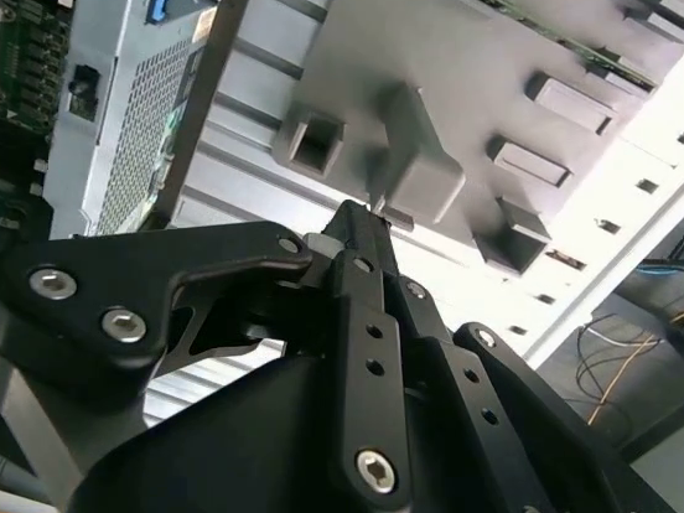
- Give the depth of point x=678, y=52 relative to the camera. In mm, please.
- 318 mm
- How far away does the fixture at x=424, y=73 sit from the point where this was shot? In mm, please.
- 326 mm
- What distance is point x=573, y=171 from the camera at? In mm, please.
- 361 mm
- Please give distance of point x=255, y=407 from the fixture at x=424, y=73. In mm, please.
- 297 mm
